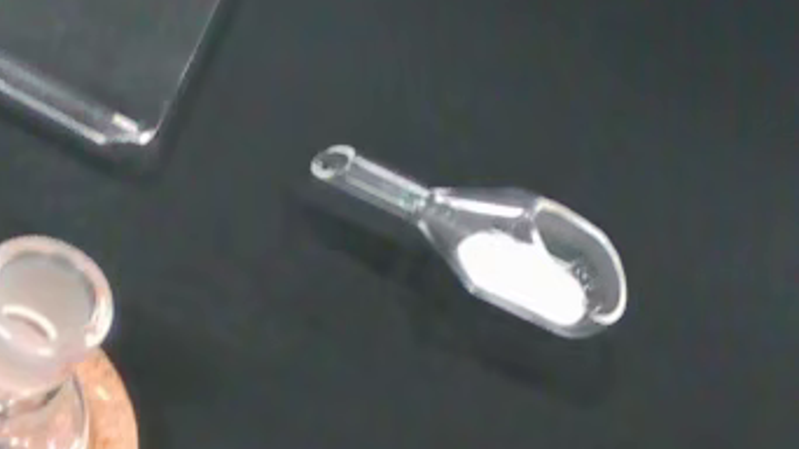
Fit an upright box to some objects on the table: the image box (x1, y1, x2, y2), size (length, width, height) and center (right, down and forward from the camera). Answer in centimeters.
glass weighing funnel: [311, 145, 628, 339]; [10.6, 2.8, 2.3]; [2.3, 0.4, 43.8] cm

